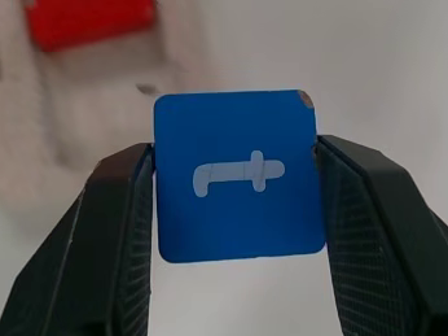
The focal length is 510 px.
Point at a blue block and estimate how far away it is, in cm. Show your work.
Pixel: (238, 191)
Edge pixels: (235, 93), (242, 257)
Size in the image = √((242 − 235)² + (257 − 93)²) = 164 px
Actual size ≈ 3.1 cm
Depth = focal length × actual size ÷ size in the image = 510 × 3.1 ÷ 164 = 9.6 cm
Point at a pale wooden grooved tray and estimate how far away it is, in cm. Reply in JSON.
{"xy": [49, 114], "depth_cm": 13.4}
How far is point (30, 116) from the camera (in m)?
0.130
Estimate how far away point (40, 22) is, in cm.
13.3
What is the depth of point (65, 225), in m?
0.070
